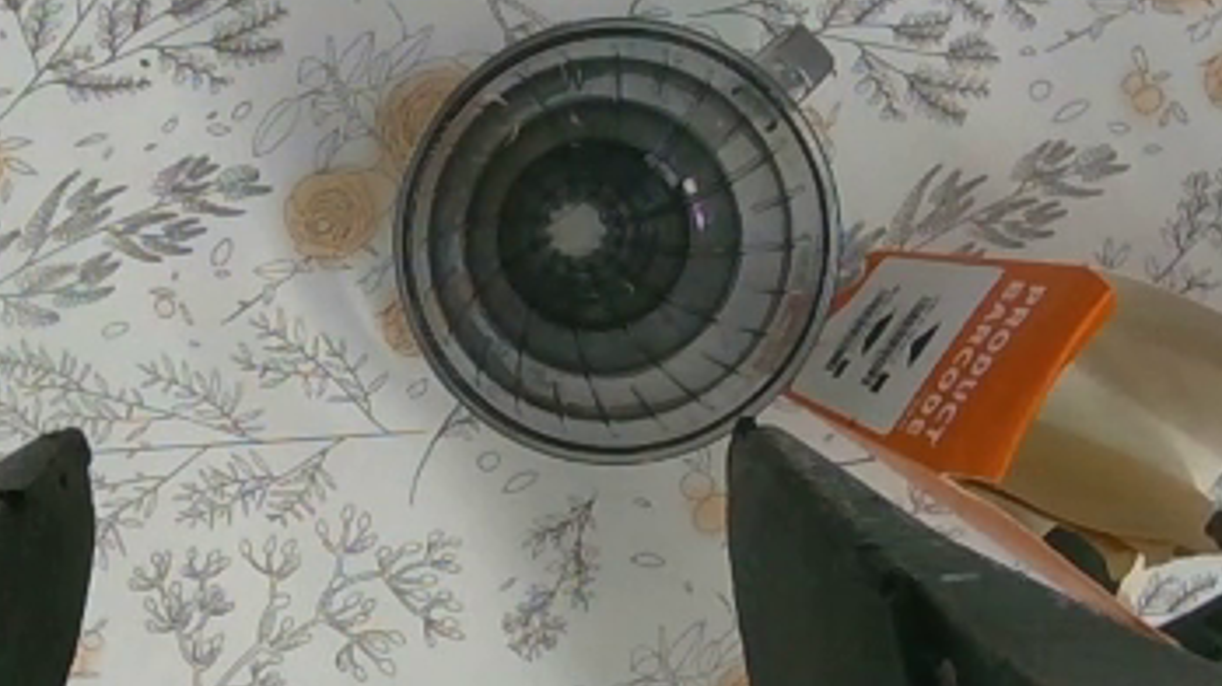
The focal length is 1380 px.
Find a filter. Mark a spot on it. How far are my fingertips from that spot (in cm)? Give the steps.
Where the fingertips would meet: at (404, 465), depth ≈ 14.9 cm
Filter: at (618, 208), depth ≈ 39.6 cm
Forward = object depth − fingertip depth = 39.6 − 14.9 = 24.7 cm
Right of the fingertips ≈ 5.8 cm
Down from the fingertips ≈ -4.1 cm
Straight-line distance = √(forward² + right² + down²) = √(24.7² + 5.8² + (-4.1)²) = 25.7 cm
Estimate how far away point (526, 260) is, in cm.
38.5
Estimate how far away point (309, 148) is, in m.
0.405
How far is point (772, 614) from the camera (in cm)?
13.1
